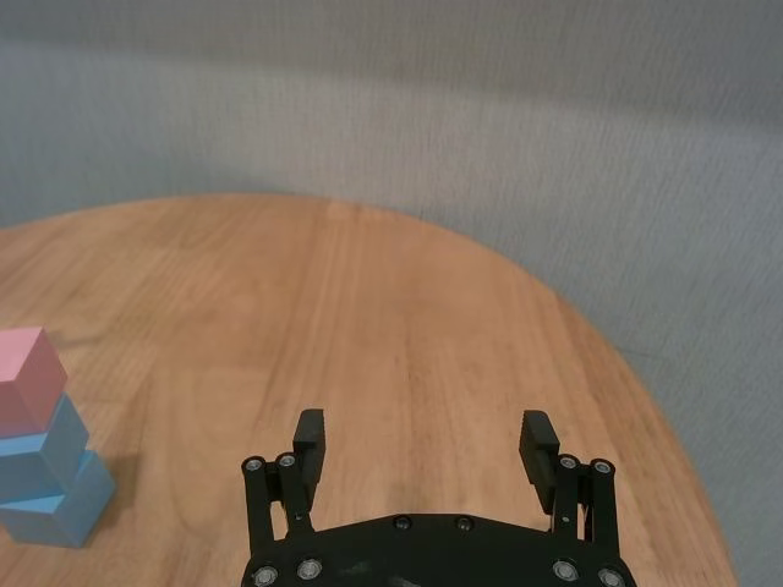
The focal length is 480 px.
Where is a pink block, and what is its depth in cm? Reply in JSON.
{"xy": [33, 376], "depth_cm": 18.2}
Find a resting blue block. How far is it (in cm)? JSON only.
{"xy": [39, 464], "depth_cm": 18.6}
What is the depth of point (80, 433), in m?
0.211
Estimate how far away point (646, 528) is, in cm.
22.4
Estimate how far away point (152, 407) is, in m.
0.274
